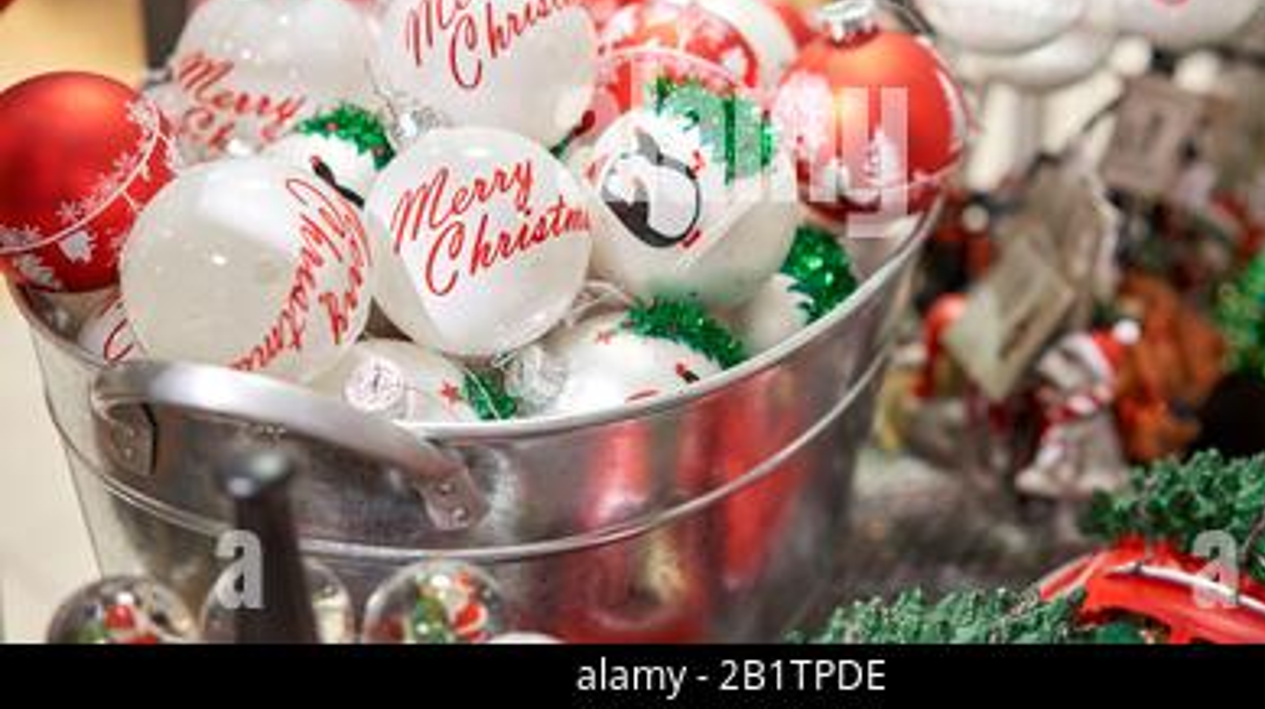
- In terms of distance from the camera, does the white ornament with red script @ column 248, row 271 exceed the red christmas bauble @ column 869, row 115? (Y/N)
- N
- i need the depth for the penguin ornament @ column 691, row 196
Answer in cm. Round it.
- 101 centimetres
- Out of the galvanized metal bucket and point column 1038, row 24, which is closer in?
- the galvanized metal bucket
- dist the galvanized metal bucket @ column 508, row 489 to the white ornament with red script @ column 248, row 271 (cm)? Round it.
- 11 centimetres
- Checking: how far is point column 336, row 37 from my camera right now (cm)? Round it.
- 109 centimetres
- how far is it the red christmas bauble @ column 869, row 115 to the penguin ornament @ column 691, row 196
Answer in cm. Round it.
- 10 centimetres
